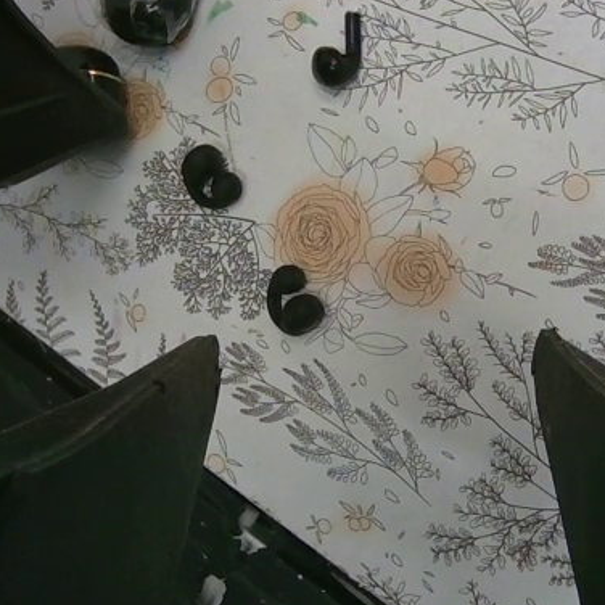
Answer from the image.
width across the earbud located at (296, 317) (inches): 1.1
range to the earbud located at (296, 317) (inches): 9.4
